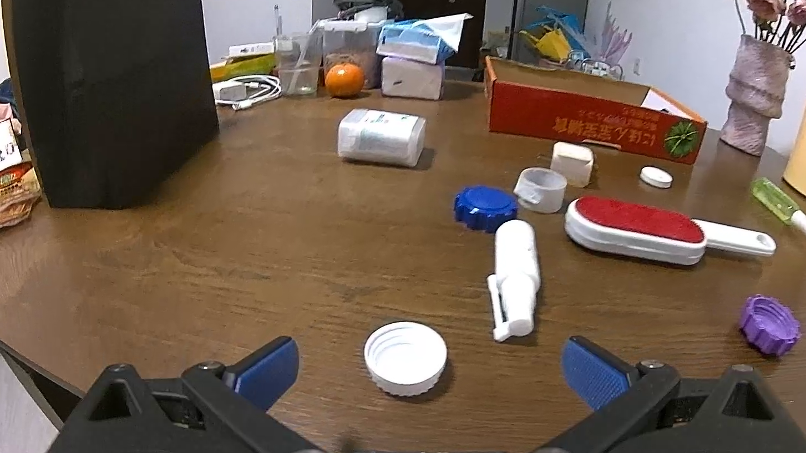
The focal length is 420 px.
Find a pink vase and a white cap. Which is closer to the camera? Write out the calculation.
Pink vase: pixel (759, 76), depth ≈ 57.1 cm
White cap: pixel (404, 354), depth ≈ 20.3 cm
Compare the depths: 20.3 < 57.1
Closer to the camera: white cap
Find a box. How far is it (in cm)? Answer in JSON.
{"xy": [558, 104], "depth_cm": 50.5}
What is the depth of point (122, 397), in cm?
7.3
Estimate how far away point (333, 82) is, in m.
0.623
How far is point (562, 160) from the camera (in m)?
0.407
